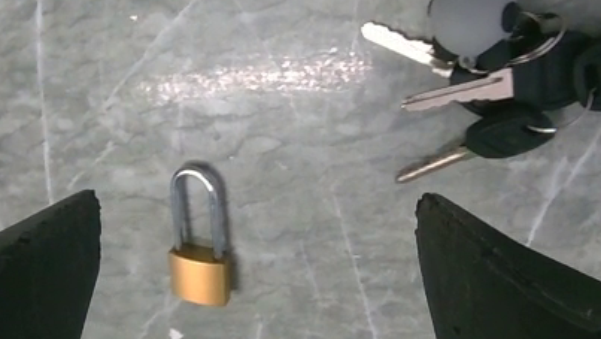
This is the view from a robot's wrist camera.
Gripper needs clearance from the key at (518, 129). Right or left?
Left
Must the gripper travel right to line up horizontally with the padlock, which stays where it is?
No
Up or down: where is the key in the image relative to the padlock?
Up
